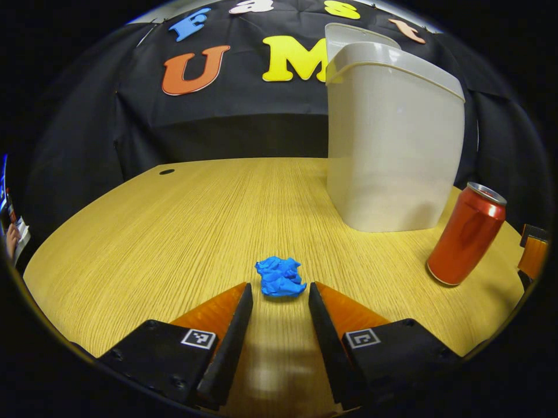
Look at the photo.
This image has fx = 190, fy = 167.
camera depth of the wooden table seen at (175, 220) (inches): 9.5
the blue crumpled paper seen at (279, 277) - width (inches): 1.2
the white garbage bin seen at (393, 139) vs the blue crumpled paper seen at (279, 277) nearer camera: blue crumpled paper
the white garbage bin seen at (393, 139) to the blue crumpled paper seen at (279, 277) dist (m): 0.190
